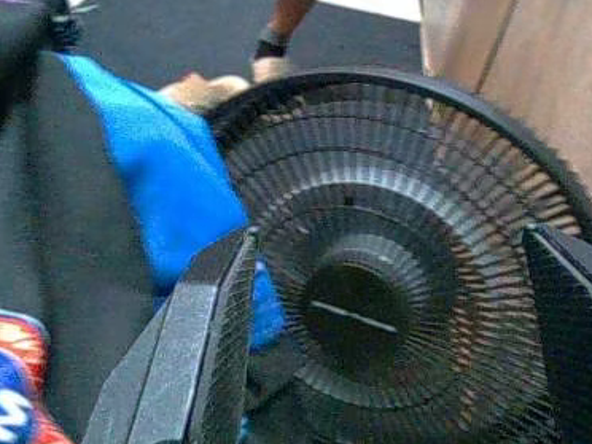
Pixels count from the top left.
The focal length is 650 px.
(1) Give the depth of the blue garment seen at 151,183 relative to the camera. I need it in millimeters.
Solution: 221 mm
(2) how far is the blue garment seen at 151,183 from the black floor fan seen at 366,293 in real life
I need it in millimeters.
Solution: 233 mm
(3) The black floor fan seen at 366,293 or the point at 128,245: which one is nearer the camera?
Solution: the point at 128,245
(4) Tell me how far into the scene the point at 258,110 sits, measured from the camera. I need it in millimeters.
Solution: 404 mm
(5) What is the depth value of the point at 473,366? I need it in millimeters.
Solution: 435 mm
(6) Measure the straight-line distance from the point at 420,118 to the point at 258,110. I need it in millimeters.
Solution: 102 mm
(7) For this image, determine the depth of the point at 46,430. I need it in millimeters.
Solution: 131 mm
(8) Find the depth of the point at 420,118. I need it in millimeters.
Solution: 376 mm
